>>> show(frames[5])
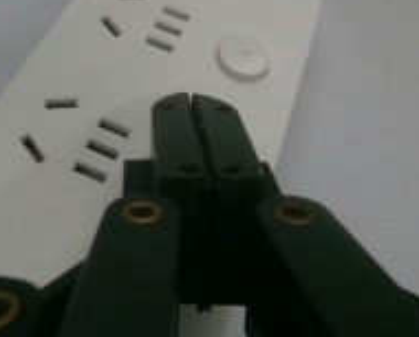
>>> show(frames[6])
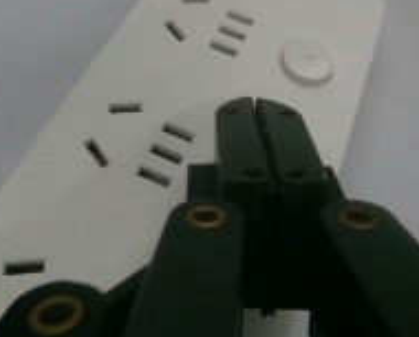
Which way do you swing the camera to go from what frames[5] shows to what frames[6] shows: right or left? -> Left
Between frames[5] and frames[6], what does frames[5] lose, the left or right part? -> Left
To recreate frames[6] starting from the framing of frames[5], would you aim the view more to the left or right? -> Left
